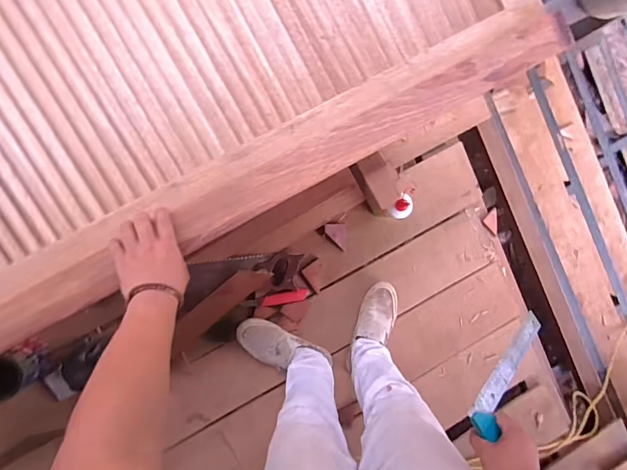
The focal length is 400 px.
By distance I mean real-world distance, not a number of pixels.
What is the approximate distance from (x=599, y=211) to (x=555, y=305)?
0.543 m

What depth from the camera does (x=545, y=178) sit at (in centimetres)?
149.8

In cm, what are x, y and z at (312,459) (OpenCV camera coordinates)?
(0.1, 36.5, 64.8)

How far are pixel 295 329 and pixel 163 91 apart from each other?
75.5 cm

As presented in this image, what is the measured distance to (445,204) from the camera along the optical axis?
118.7 centimetres

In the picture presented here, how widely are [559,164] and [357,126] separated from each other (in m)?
1.265

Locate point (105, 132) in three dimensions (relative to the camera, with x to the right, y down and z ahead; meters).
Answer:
(-0.314, -0.156, 0.624)

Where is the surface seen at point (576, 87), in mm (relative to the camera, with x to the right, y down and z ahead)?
(1160, -648, 1681)

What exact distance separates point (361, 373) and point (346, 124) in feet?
2.035

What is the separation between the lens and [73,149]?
0.620m

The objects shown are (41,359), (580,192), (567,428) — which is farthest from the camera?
(580,192)

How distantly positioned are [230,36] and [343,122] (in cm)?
22.0

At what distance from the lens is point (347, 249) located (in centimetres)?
116.6

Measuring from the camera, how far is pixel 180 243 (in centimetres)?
61.3

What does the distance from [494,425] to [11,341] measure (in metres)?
0.726

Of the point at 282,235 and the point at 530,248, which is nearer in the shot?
the point at 282,235

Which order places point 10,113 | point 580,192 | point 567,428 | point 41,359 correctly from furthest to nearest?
point 580,192, point 567,428, point 41,359, point 10,113

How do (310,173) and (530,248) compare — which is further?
(530,248)

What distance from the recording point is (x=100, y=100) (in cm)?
62.1

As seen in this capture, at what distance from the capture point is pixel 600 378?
1380 mm

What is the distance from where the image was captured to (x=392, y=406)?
2.368 ft

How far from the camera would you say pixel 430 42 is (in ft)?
2.154

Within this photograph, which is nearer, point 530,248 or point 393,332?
point 393,332
